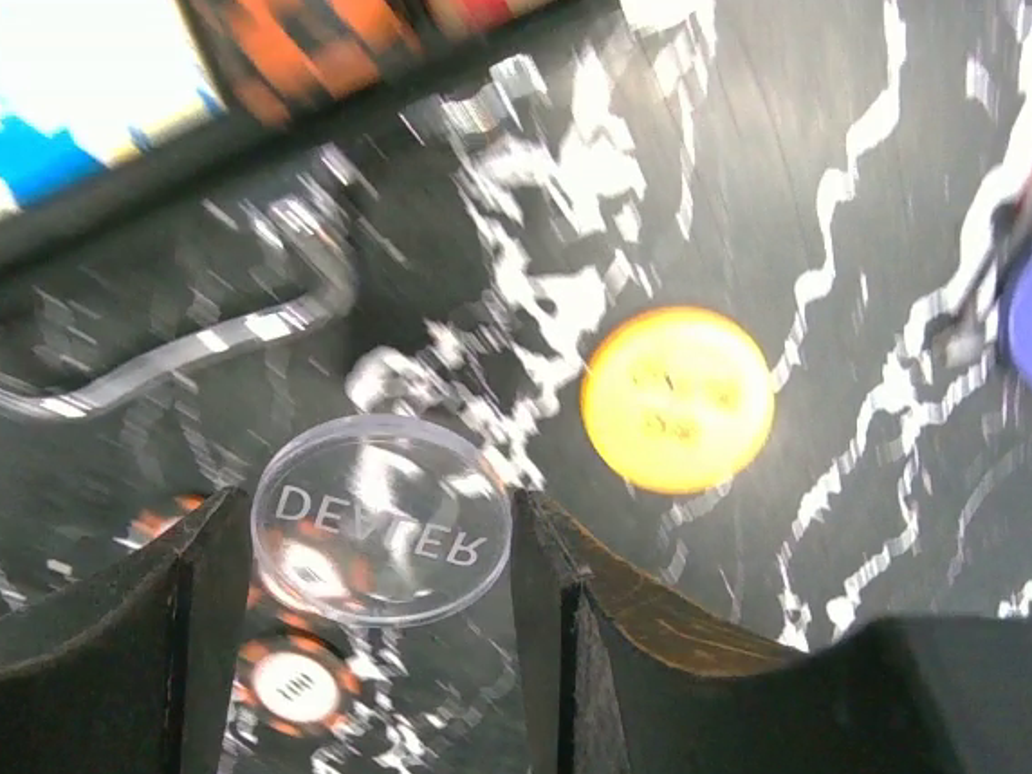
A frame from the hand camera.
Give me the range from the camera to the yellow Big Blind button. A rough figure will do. 21cm.
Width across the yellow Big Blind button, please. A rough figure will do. It's about 5cm across.
